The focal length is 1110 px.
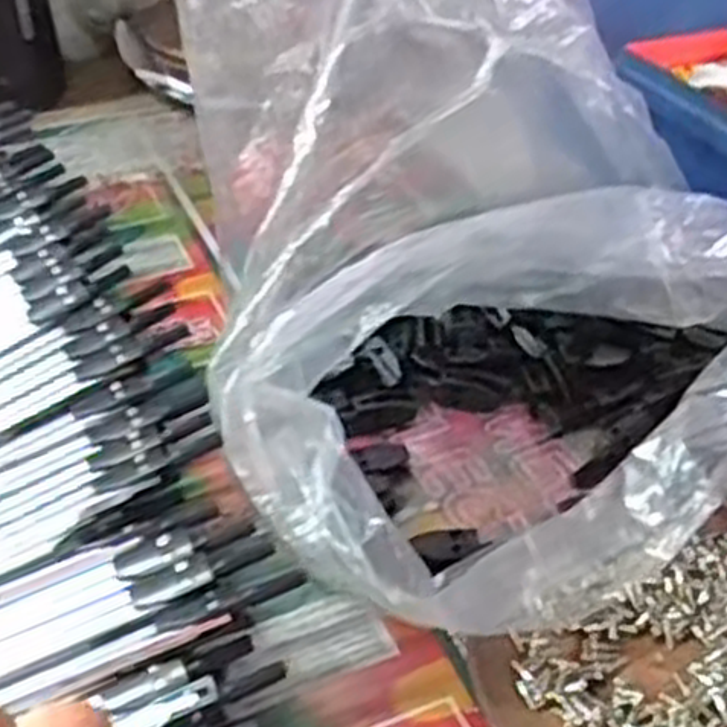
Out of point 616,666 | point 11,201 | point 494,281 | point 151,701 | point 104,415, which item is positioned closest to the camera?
point 151,701

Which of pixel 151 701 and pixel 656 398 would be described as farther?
pixel 656 398

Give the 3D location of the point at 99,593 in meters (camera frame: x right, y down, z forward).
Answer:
(-0.075, 0.065, 0.322)

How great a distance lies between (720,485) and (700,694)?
0.212 ft

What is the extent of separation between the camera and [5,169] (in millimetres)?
488

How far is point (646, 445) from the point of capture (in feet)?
1.215

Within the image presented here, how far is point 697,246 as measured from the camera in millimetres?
416

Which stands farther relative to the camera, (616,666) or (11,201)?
(11,201)

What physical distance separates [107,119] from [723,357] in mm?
365

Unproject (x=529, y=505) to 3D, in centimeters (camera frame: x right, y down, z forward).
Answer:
(5.9, 5.0, 38.9)

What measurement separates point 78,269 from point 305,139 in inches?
4.19

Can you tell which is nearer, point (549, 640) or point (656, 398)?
point (549, 640)

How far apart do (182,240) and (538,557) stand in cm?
25.2

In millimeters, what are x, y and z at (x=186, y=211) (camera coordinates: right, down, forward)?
(-85, -74, 545)

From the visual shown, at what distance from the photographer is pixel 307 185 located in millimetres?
383

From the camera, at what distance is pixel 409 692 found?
332mm

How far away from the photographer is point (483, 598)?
1.076ft

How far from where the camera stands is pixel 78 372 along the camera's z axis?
1.277 feet

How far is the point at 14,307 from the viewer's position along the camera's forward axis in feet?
1.382

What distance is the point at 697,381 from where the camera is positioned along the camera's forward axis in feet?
1.313

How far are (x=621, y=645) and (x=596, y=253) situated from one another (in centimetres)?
15.0

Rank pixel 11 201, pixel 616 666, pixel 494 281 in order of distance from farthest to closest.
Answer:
pixel 11 201, pixel 494 281, pixel 616 666

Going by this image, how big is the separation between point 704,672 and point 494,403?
0.134 metres
